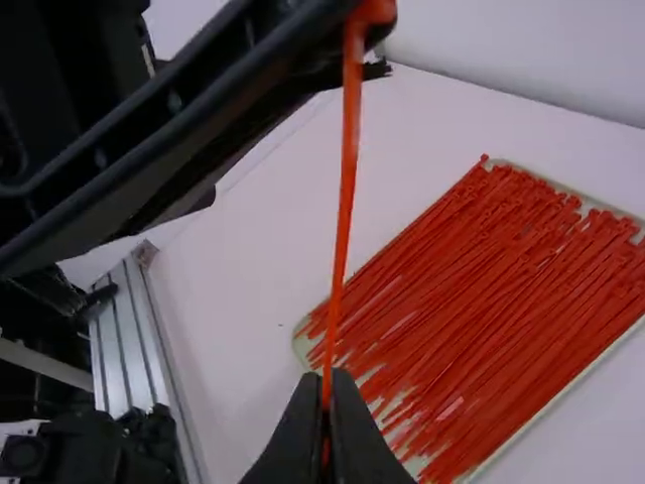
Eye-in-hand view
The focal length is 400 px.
distance from camera to the point at x=609, y=164? [m] Reply in plain English. -> 0.461 metres or so.
What's the straight distance from the point at x=28, y=441 over to the point at x=609, y=164? [m] Reply in plain English. -> Close to 0.649 metres.
Quick check: how far is the point at x=100, y=426 from the point at x=73, y=429? [m] Reply in plain English. -> About 0.022 metres, straight-line.
What is the true 3D distance from the point at x=364, y=204 to the point at x=315, y=409? [m] Reply in plain English. -> That's roughly 0.551 metres.
Of the two, the point at x=28, y=441 and the point at x=364, y=204, which is closest to the camera? Reply in plain English. -> The nearer one is the point at x=28, y=441.
The point at x=100, y=426 — depth? [m] Reply in plain English. -> Approximately 0.361 metres.
What's the camera depth reading for the point at x=73, y=429? [m] Reply in plain English. -> Roughly 0.346 metres from the viewpoint.
How far from the camera would you say the point at x=315, y=409 is? [m] Reply in plain English. -> Looks like 0.072 metres.
